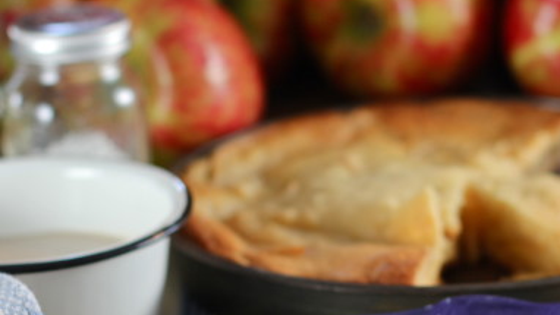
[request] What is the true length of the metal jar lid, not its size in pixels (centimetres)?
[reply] Roughly 4.6 cm
